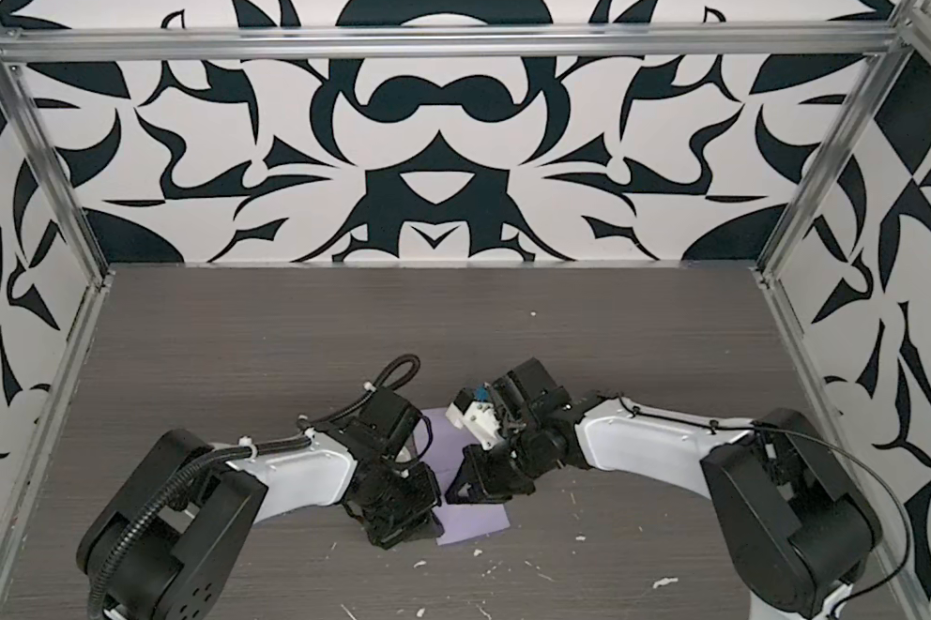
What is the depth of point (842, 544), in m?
0.52
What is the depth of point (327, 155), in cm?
112.4
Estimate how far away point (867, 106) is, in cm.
102.6
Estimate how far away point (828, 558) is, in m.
0.51
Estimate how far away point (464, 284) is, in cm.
128.5
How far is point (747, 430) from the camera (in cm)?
56.3
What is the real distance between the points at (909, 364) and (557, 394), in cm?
52.7
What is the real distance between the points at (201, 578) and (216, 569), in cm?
1.9
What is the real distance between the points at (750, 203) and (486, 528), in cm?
72.2
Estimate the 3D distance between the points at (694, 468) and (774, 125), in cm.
74.2
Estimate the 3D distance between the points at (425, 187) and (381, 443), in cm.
53.8
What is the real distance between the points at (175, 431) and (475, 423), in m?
0.45
